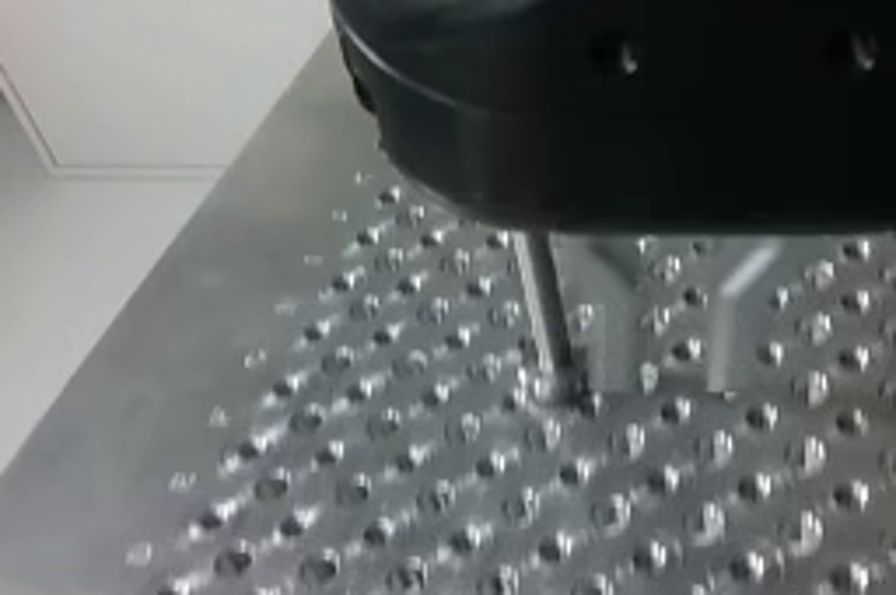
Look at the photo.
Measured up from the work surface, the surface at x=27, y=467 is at 0.0 in.
